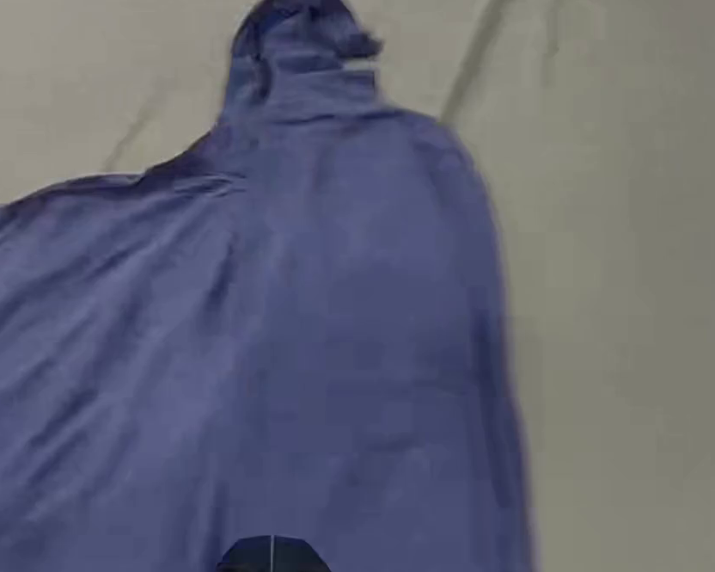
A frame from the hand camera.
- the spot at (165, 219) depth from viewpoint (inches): 12.2
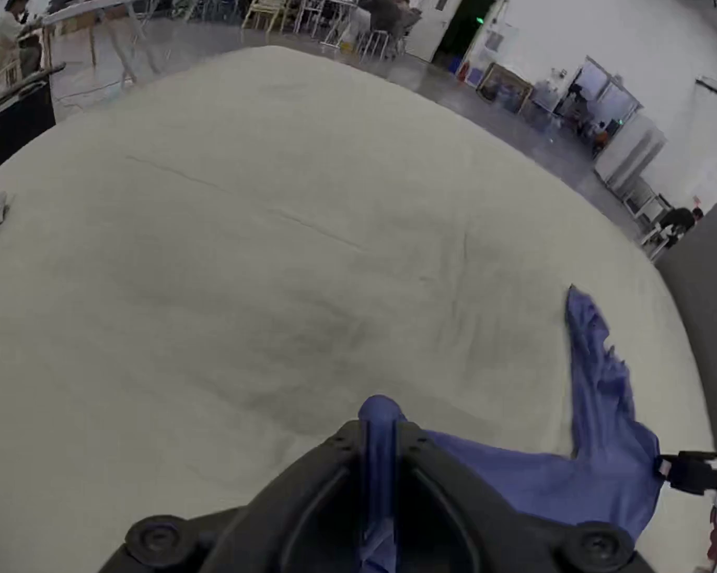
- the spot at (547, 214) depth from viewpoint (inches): 25.1
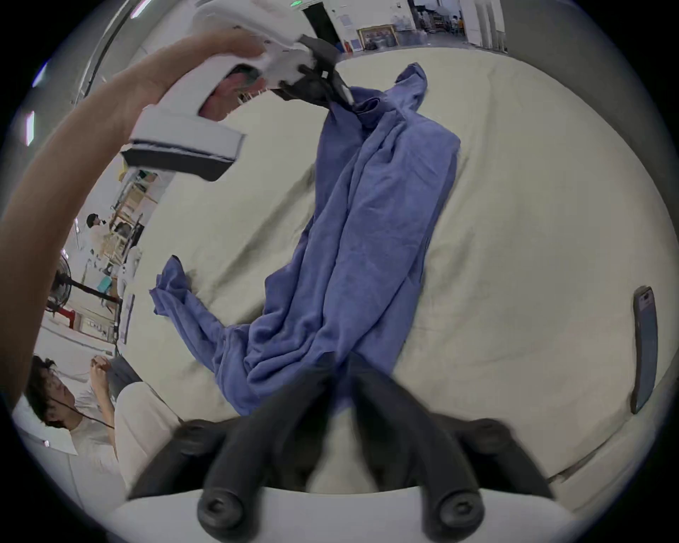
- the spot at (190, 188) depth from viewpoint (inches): 19.2
